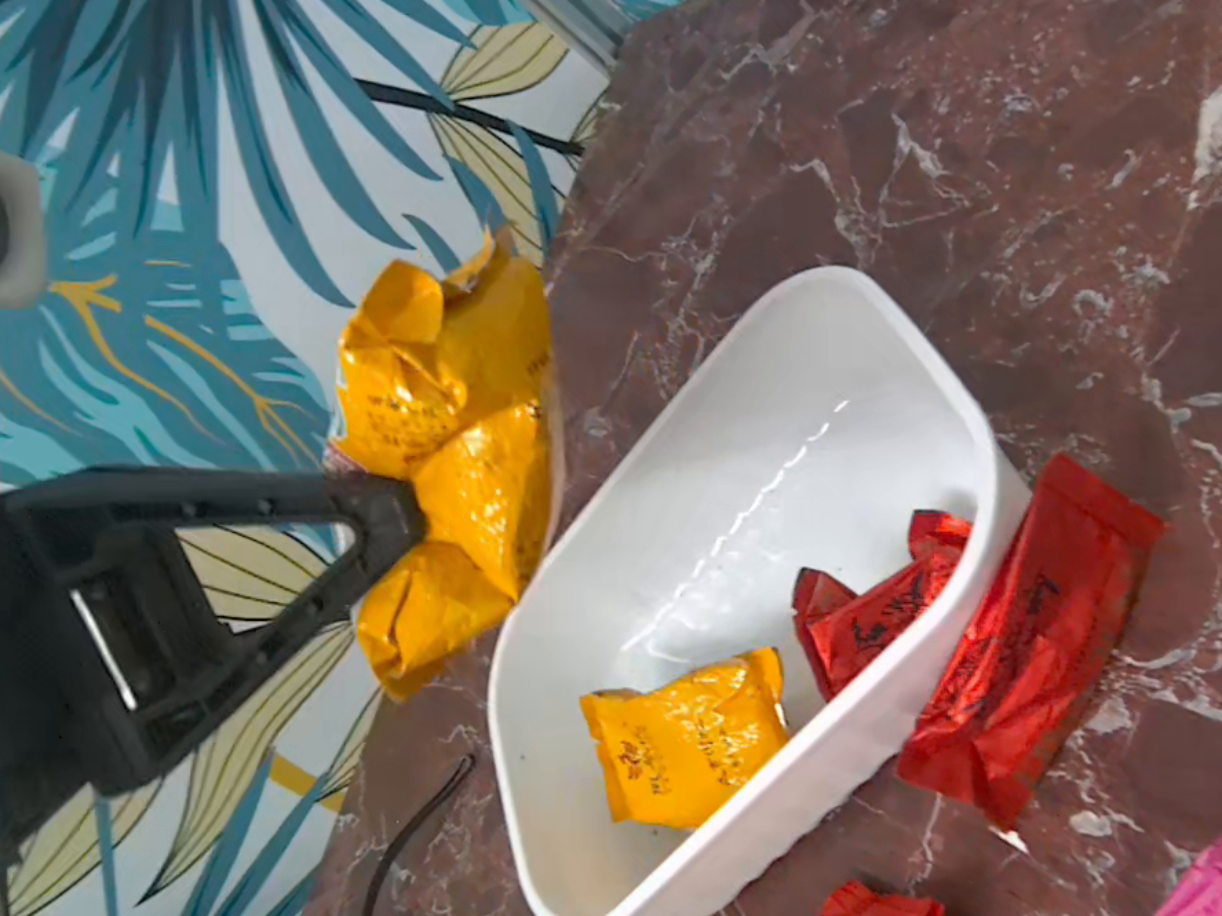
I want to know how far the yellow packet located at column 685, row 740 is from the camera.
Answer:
0.365 meters
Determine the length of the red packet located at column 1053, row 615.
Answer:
0.103 meters
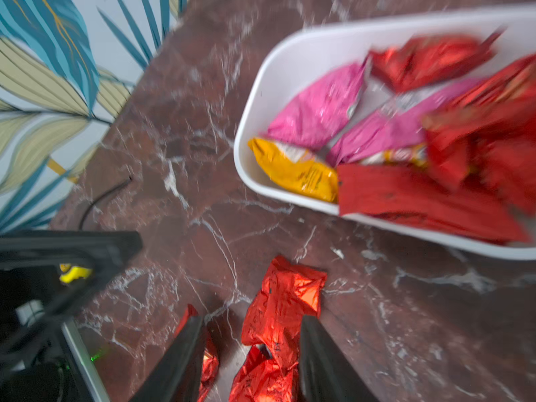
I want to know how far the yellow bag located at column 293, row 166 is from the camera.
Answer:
0.214 meters
